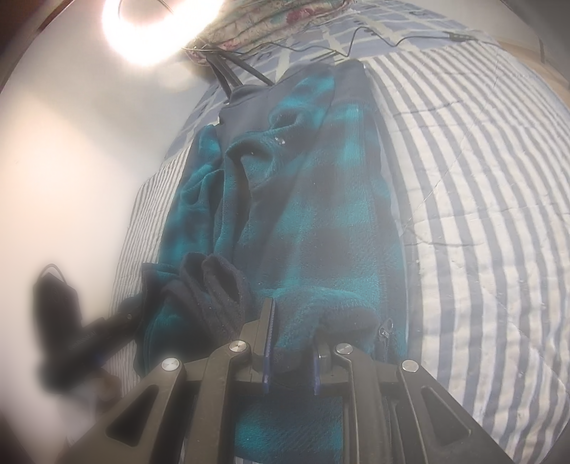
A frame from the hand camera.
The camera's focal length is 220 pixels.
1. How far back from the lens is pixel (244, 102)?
~12.7 inches
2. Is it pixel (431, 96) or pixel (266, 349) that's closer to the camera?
pixel (266, 349)
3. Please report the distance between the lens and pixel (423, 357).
~4.1 inches
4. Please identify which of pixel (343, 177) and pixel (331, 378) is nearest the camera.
pixel (331, 378)
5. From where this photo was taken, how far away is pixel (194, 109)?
~26.8 inches
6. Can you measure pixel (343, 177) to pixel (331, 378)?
~5.4 inches
